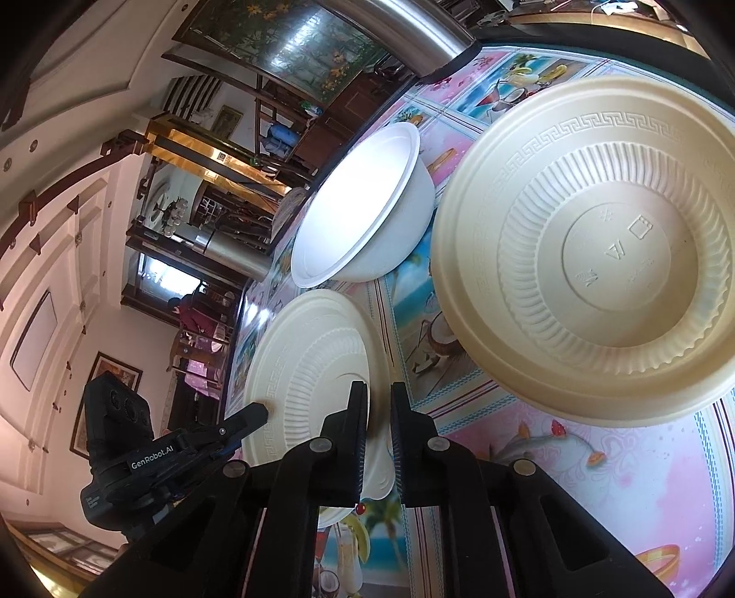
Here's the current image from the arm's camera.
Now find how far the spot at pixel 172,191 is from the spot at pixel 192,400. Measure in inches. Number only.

172.7

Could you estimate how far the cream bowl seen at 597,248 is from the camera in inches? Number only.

3.7

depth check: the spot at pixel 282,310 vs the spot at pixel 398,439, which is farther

spot at pixel 282,310

